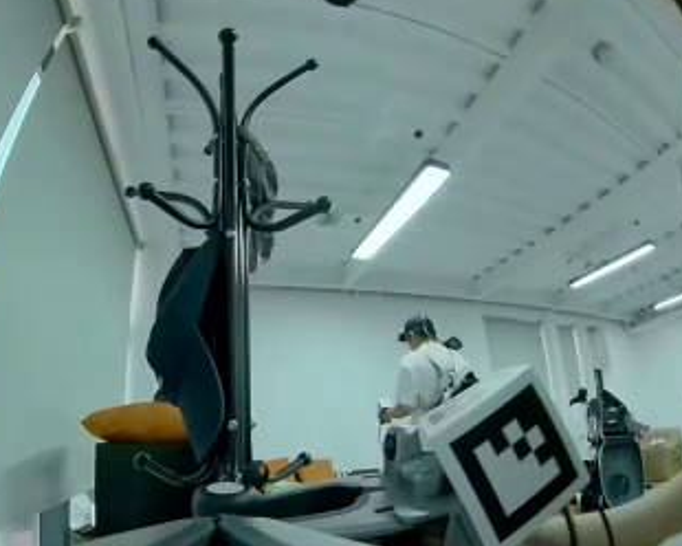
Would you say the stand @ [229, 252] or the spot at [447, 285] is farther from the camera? I'd go with the spot at [447, 285].
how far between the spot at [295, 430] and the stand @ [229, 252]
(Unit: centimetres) I get 311.0 cm.
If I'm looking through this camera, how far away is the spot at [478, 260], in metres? Its depth is about 4.133 m.
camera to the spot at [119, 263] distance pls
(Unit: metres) Its depth is about 1.863 m.
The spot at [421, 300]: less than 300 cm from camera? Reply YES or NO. NO
